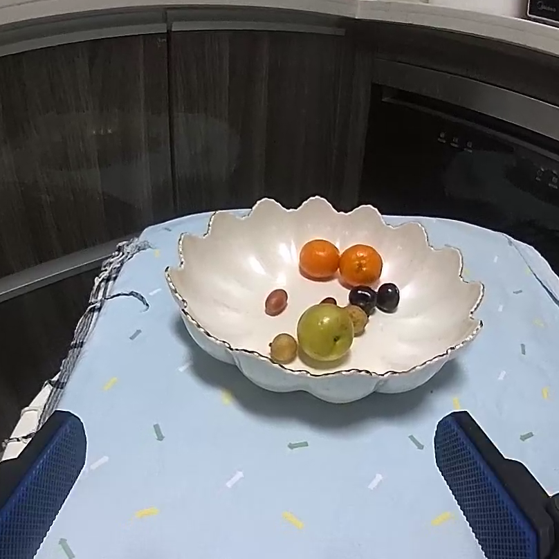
Relative to the camera, the green apple sits at a depth of 33.7 cm.
The physical width of the green apple comes out to 4.6 cm.
In camera coordinates, the bowl located at x=248, y=255 has a depth of 46.2 cm.
